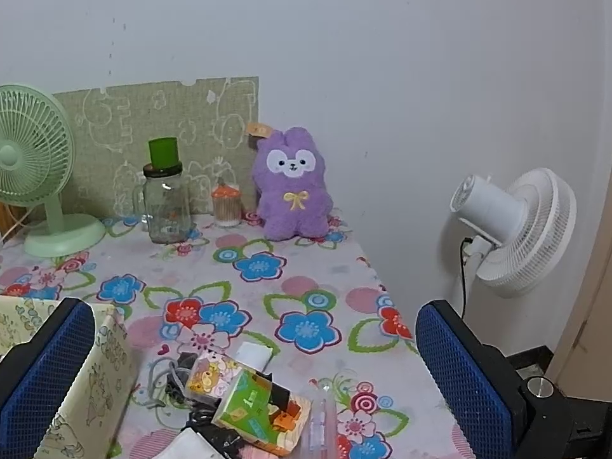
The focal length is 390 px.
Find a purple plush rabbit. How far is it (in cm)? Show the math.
Pixel: (294, 204)
Edge pixels: (259, 190), (323, 180)
Apparent size = sqrt((323 - 259)^2 + (190 - 180)^2) = 65 px
True size ≈ 11.9 cm
Depth = focal length * true size / apparent size = 390 * 11.9 / 65 = 71.4 cm
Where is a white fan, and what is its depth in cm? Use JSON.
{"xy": [523, 225], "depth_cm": 64.7}
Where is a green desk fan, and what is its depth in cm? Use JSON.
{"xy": [19, 138], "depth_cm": 54.1}
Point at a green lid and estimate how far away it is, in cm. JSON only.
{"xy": [163, 150], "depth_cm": 65.8}
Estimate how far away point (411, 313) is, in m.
0.949
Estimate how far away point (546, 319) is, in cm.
101.0
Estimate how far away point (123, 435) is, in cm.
30.6
